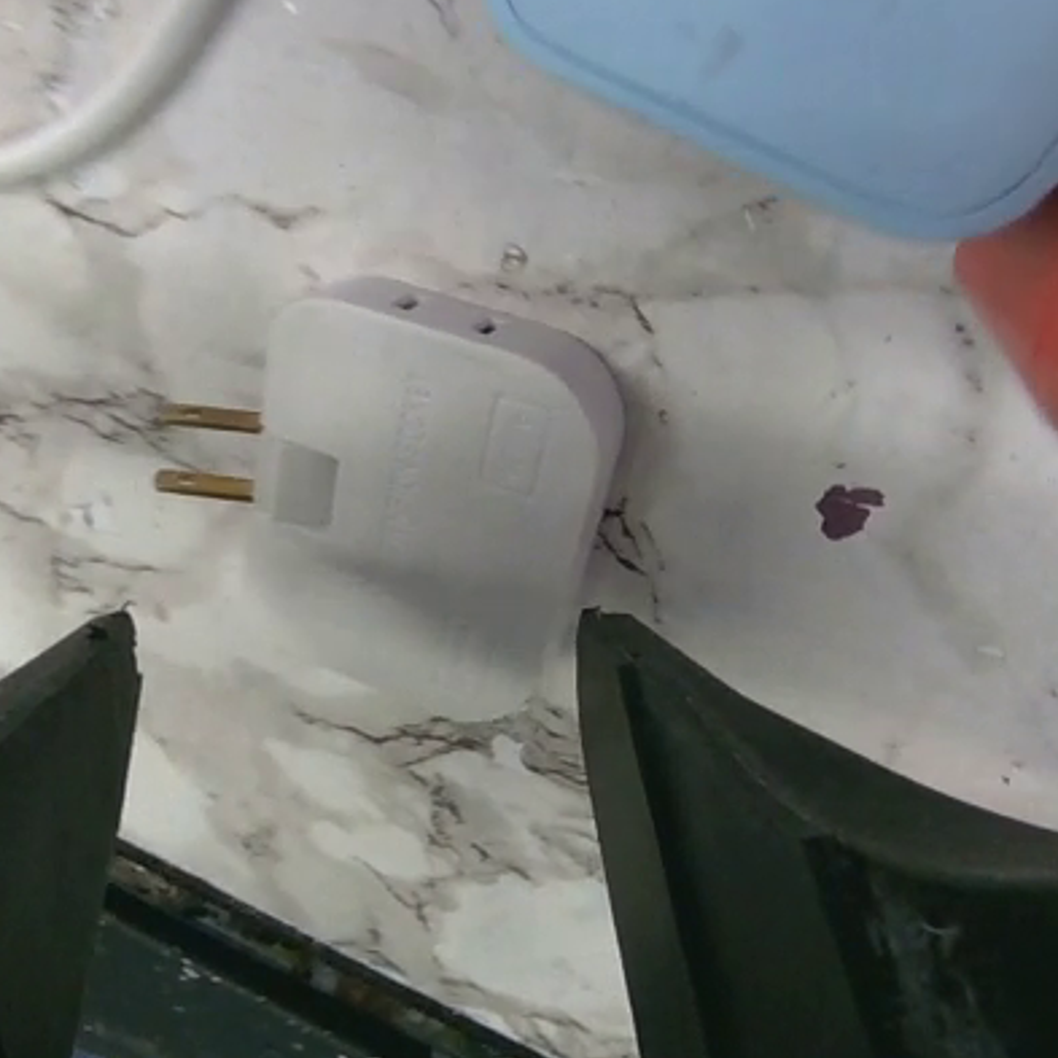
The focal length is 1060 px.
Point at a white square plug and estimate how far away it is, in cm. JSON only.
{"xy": [424, 483], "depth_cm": 16.1}
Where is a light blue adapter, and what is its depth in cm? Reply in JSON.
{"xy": [854, 12], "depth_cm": 6.6}
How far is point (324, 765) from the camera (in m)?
0.216
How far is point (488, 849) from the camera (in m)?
0.207
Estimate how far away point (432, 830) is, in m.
0.211
